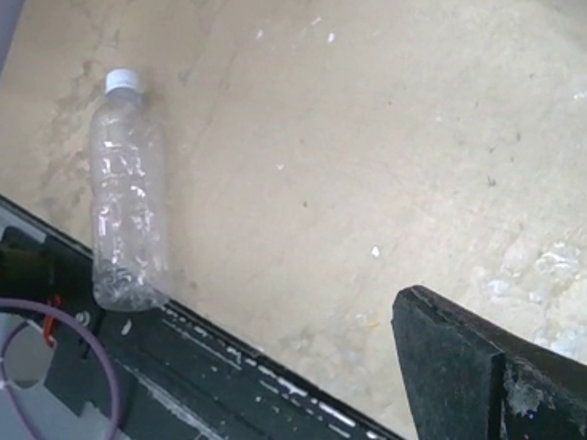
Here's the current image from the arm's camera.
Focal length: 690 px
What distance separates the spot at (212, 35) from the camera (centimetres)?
roughly 58.9 cm

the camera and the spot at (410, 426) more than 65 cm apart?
no

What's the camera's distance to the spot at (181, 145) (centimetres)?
roughly 58.6 cm

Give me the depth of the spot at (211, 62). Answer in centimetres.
roughly 58.3 cm

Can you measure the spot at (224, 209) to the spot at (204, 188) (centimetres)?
roughly 3.0 cm

